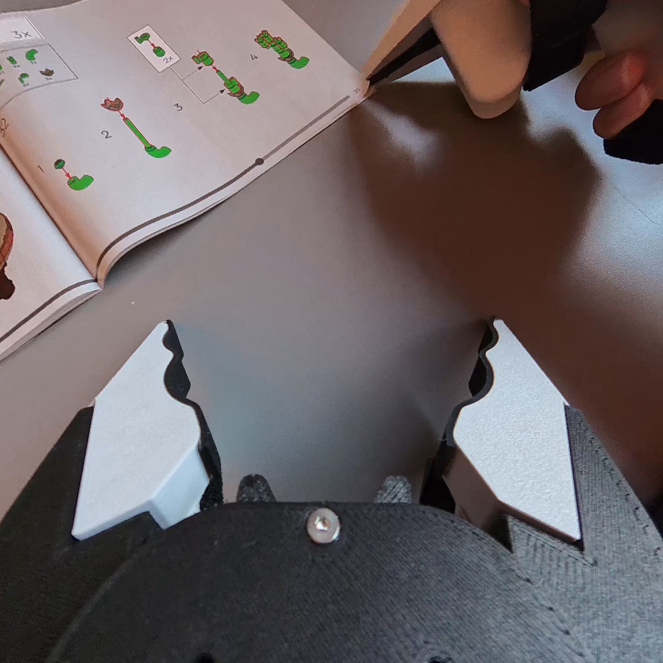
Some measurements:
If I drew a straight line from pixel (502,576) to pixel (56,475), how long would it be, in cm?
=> 9.1 cm
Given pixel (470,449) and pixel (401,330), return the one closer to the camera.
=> pixel (470,449)
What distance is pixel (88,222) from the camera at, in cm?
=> 14.8 cm
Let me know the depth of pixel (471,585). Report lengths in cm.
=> 4.3 cm
